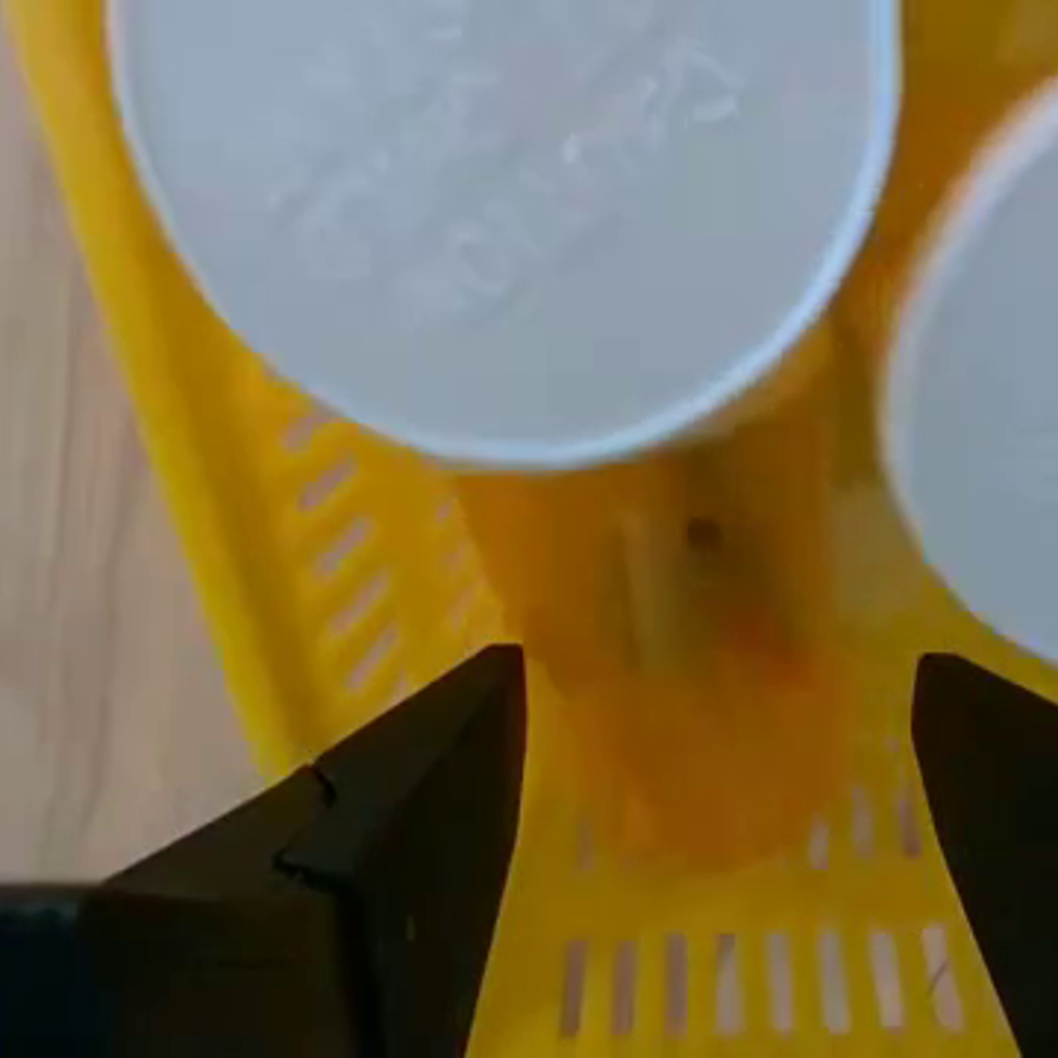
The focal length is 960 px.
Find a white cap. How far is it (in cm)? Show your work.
Location: (512, 204)
Edge pixels: (168, 233), (862, 233)
Size in pixels = 862 − 168 = 694 px
Physical size ≈ 3.9 cm
Distance from the camera = focal length × physical size / size in pixels = 960 × 3.9 / 694 = 5.4 cm
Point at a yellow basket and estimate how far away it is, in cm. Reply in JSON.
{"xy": [800, 956], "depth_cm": 13.4}
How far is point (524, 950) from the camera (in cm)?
12.8
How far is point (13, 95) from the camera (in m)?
0.118
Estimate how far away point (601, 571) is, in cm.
13.1
